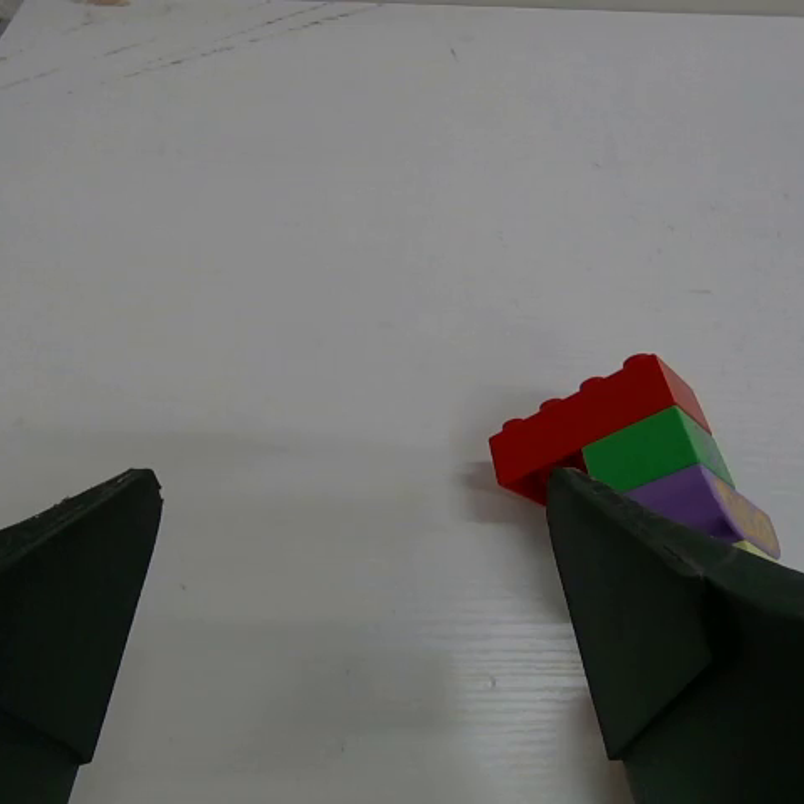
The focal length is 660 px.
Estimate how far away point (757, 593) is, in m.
0.076
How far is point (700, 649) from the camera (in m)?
0.080
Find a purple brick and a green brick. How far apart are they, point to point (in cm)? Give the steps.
Purple brick: at (694, 498), depth: about 18.1 cm
Green brick: at (667, 443), depth: about 19.2 cm
Offset in the image plane: about 1.5 cm
Depth offset = 19.2 - 18.1 = 1.1 cm
Straight-line distance = sqrt(offset in the image plane^2 + depth offset^2) = sqrt(1.5^2 + 1.1^2) = 1.9 cm
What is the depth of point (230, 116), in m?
0.366
